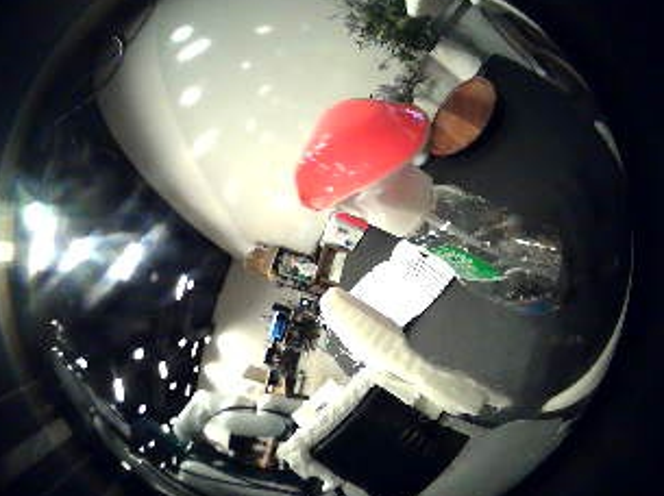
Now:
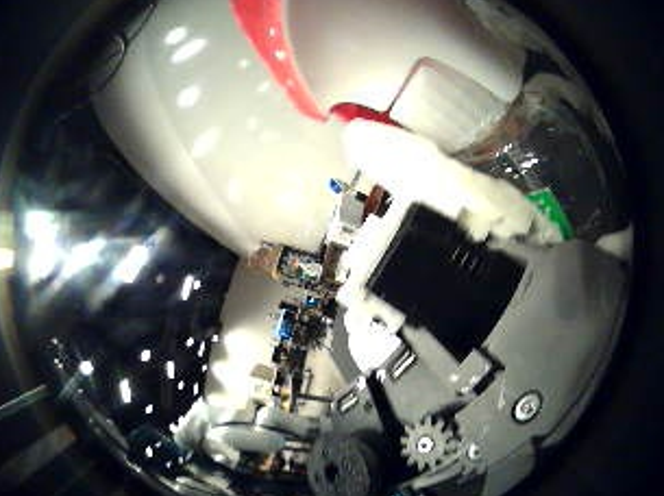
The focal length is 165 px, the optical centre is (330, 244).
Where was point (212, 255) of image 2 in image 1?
[206, 255]
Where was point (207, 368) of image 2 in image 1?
[199, 370]
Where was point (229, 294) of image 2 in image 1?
[223, 295]
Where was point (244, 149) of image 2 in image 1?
[247, 151]
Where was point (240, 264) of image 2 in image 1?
[234, 264]
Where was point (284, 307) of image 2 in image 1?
[277, 309]
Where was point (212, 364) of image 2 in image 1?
[204, 365]
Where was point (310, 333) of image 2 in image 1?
[303, 335]
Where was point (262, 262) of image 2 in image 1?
[257, 262]
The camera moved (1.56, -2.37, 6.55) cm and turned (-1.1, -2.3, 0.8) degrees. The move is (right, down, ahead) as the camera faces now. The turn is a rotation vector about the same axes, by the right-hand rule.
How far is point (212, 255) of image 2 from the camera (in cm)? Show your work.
In image 1: (206, 255)
Lens distortion: too large to triangulate
Depth by eye: about 456.1 cm
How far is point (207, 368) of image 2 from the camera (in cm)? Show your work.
In image 1: (199, 370)
Lens distortion: too large to triangulate
Depth by eye: about 436.4 cm
